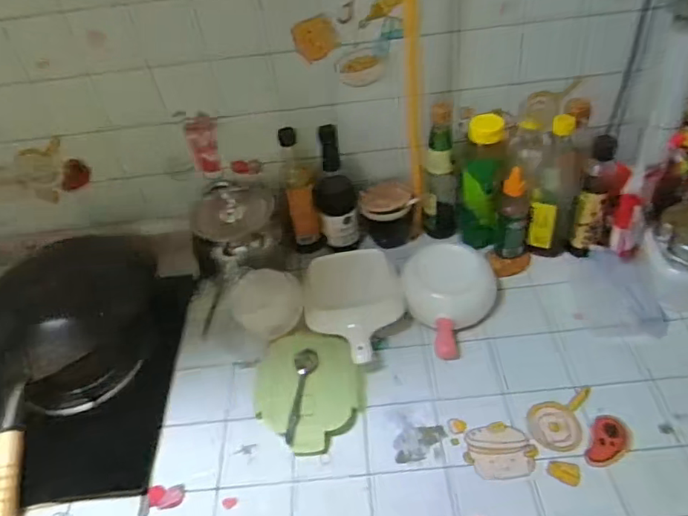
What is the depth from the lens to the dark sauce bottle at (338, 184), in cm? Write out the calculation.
Edge pixels: (330, 124), (339, 252)
Physical span parallel to the image plane: about 22.3 cm
Span in the image = sqrt((339 - 330)^2 + (252 - 124)^2) = 128 px
Focal length: about 570 px
Distance from the camera = focal length * physical span / span in the image = 570 * 22.3 / 128 = 99.3 cm
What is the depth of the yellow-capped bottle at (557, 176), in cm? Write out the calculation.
Edge pixels: (569, 114), (543, 256)
Physical span parallel to the image plane: about 23.9 cm
Span in the image = sqrt((569 - 543)^2 + (256 - 114)^2) = 144 px
Distance from the camera = focal length * physical span / span in the image = 570 * 23.9 / 144 = 94.6 cm
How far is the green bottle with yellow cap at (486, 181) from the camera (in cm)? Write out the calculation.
Edge pixels: (493, 113), (471, 247)
Physical span parallel to the image plane: about 23.3 cm
Span in the image = sqrt((493 - 471)^2 + (247 - 113)^2) = 136 px
Distance from the camera = focal length * physical span / span in the image = 570 * 23.3 / 136 = 97.7 cm
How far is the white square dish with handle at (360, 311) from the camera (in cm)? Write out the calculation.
Edge pixels: (358, 249), (358, 365)
Physical span parallel to the image plane: about 18.2 cm
Span in the image = 365 - 249 = 116 px
Distance from the camera = focal length * physical span / span in the image = 570 * 18.2 / 116 = 89.4 cm
